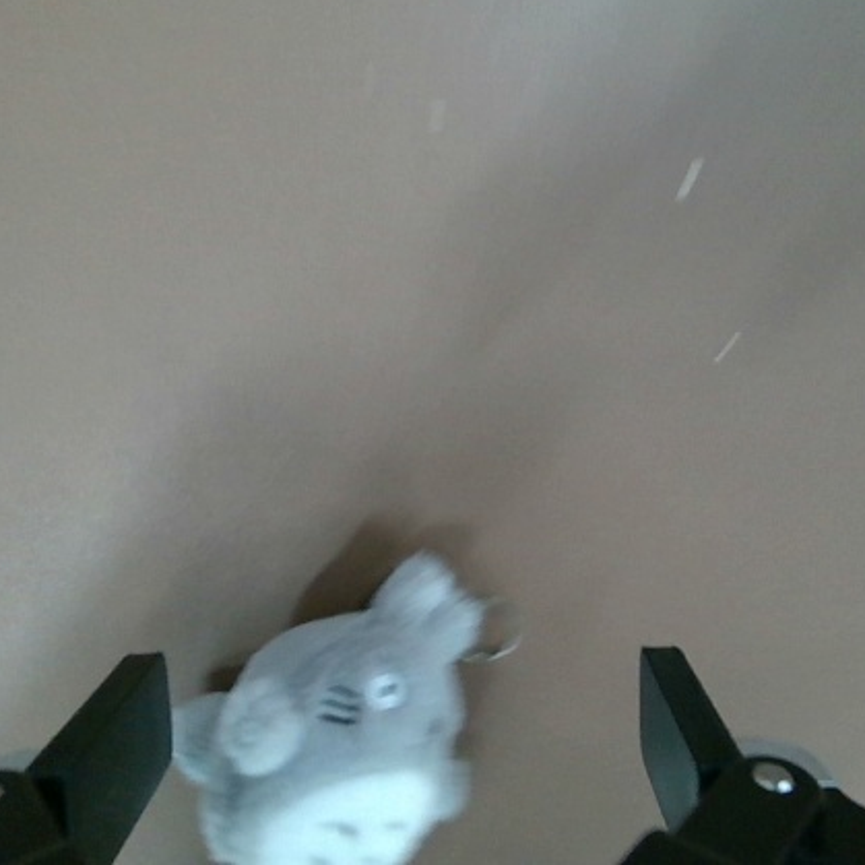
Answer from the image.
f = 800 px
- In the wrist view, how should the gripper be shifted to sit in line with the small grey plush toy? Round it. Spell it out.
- Three centimetres left, then six centimetres down
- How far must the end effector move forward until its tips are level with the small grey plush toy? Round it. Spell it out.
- Six centimetres
